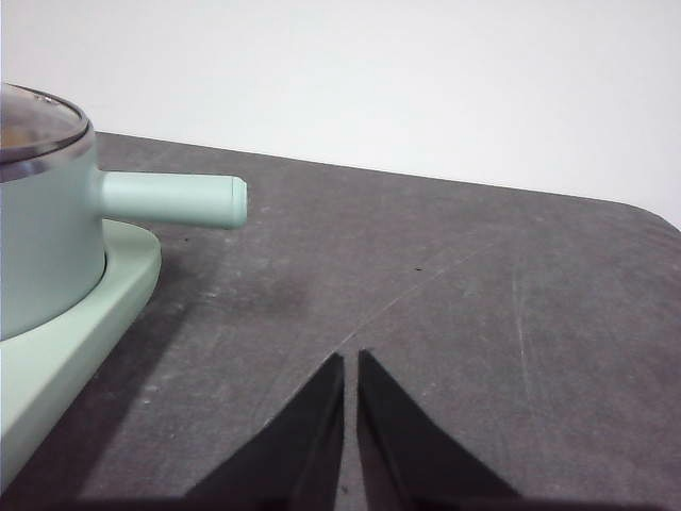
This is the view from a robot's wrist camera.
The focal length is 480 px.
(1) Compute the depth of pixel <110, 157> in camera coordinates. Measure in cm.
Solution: about 63.0 cm
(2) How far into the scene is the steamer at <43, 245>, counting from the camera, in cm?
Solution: about 23.6 cm
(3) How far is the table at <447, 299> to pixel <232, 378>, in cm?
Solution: about 20.5 cm
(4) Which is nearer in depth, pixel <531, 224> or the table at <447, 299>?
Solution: the table at <447, 299>
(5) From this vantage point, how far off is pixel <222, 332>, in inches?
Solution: about 13.8 in
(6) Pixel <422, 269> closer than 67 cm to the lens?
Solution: yes
